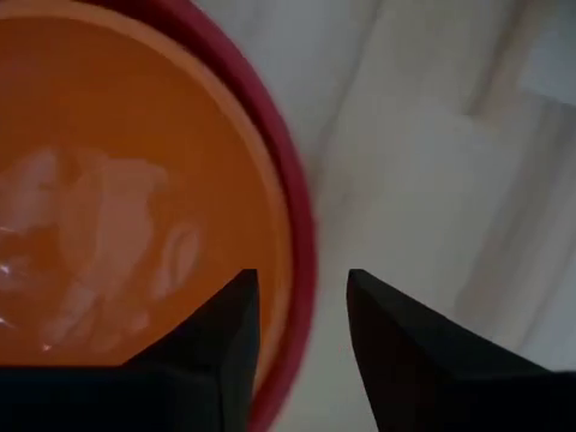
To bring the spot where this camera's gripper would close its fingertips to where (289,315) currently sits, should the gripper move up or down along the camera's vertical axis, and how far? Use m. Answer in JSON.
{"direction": "down", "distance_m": 0.021}

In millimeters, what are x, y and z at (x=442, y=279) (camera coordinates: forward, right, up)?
(258, 99, -41)

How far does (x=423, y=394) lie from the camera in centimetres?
6.6

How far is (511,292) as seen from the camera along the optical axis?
0.26 metres

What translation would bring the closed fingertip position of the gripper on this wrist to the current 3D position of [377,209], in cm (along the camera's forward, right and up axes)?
(14.7, 5.3, 2.3)

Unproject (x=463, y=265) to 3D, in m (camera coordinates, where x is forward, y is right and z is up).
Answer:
(0.257, 0.112, -0.032)

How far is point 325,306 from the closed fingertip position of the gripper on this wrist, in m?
0.16

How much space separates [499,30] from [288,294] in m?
0.21

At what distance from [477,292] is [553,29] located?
16.6 cm

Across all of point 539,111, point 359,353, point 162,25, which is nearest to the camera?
point 359,353

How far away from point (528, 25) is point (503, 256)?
141mm

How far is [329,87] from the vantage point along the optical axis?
0.823 feet

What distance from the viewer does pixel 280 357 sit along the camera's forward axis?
158 mm

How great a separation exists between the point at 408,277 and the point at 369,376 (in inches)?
7.10

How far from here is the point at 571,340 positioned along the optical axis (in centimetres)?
25.8

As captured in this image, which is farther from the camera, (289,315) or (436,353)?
(289,315)

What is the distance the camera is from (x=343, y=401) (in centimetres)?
26.9

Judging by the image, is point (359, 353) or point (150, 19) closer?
point (359, 353)

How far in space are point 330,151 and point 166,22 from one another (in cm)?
13.2

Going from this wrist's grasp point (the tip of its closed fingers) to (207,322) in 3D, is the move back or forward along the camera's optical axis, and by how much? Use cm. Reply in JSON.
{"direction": "back", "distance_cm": 3.8}

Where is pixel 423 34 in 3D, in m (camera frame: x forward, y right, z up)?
(0.246, 0.083, 0.112)

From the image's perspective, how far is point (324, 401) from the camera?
0.885 ft

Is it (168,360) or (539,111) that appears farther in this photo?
(539,111)

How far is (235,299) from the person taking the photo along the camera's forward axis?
0.271 feet

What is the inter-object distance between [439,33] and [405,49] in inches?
0.89

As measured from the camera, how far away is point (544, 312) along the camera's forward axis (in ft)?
0.84

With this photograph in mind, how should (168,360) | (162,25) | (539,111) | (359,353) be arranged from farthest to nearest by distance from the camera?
(539,111) > (162,25) > (359,353) > (168,360)
